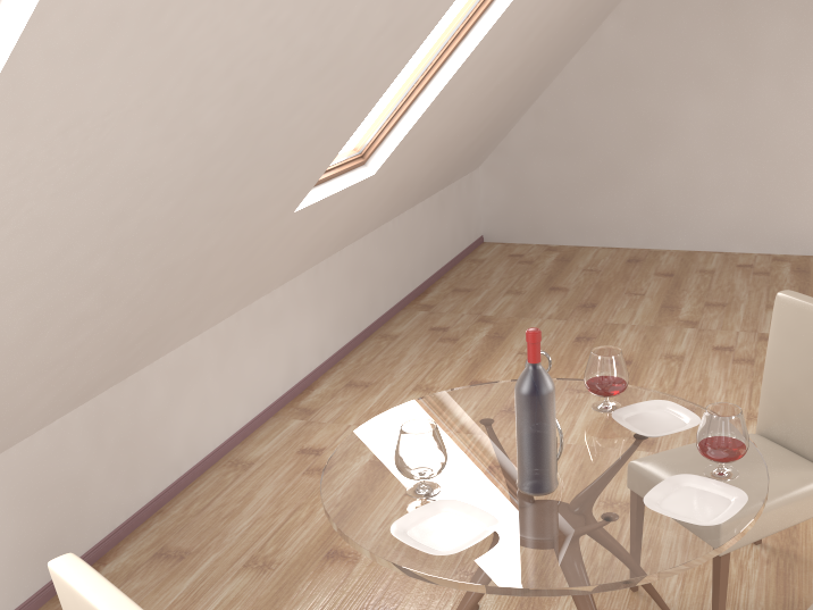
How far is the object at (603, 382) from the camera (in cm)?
304.7
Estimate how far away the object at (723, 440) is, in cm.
262.1
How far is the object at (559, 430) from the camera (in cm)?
269.6
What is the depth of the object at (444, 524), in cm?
241.1
